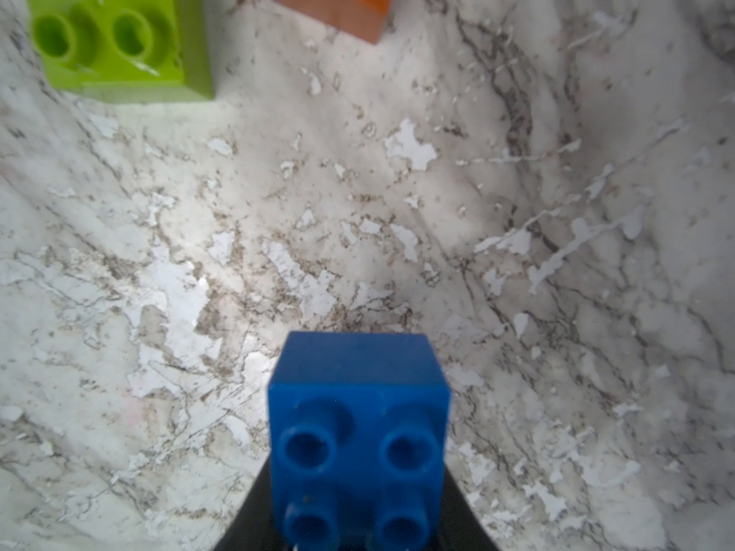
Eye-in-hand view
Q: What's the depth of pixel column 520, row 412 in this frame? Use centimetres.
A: 13.1 centimetres
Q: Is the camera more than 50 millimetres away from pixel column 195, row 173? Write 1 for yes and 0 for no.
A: 1
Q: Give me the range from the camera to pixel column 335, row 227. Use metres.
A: 0.101 metres
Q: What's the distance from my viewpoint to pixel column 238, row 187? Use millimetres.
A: 94 millimetres
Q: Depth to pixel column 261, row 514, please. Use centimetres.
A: 5.9 centimetres
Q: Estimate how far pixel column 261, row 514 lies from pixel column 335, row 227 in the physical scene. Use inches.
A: 2.9 inches
